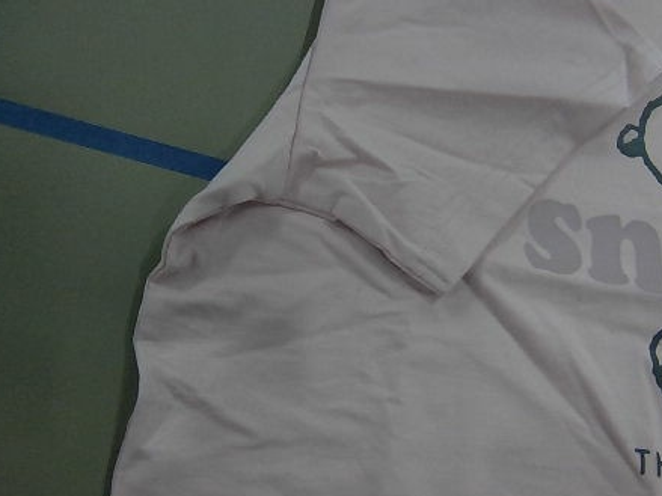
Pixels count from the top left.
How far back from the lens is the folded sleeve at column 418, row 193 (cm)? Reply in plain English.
Along the camera's viewing axis, the folded sleeve at column 418, row 193 is 29.1 cm out.
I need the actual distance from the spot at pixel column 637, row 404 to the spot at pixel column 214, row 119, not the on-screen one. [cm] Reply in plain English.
Between the spot at pixel column 637, row 404 and the spot at pixel column 214, row 119, the distance is 20.9 cm.
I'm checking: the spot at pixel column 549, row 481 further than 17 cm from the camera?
Yes.
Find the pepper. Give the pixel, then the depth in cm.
I'd need a view that shows the pepper, and this one doesn't.
